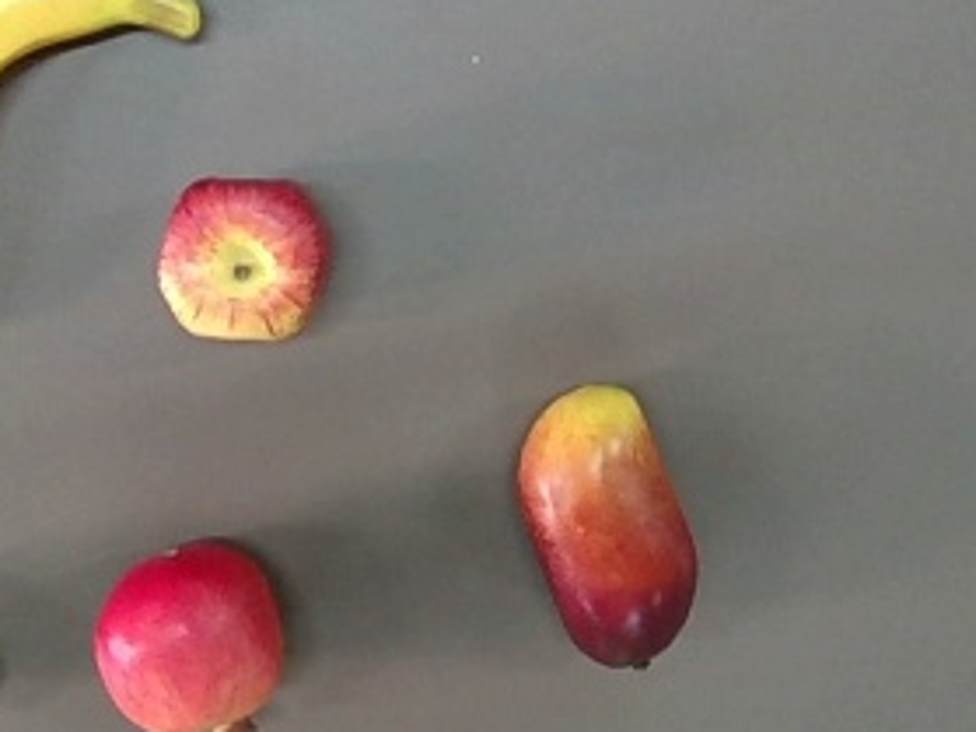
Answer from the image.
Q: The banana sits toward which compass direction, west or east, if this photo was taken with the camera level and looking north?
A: west
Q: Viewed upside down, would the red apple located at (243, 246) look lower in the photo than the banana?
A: no
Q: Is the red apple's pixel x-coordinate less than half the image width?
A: yes
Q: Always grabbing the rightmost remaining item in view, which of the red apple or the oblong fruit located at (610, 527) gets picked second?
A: the red apple
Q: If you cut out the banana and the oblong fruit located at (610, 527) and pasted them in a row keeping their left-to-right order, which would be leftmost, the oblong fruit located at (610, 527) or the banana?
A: the banana
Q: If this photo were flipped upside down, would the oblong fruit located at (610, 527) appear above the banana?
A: yes
